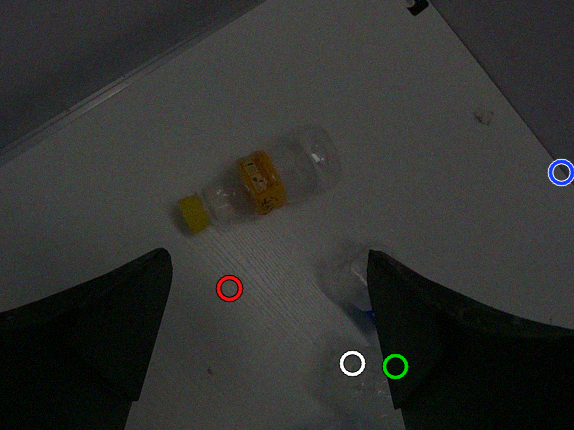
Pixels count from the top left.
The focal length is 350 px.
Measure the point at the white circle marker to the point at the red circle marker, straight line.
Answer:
It comes to 13.3 cm.
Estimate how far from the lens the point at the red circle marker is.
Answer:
That's 32.9 cm.
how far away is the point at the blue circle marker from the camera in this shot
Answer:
I'd say 46.5 cm.
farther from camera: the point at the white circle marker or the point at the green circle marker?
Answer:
I'd go with the point at the white circle marker.
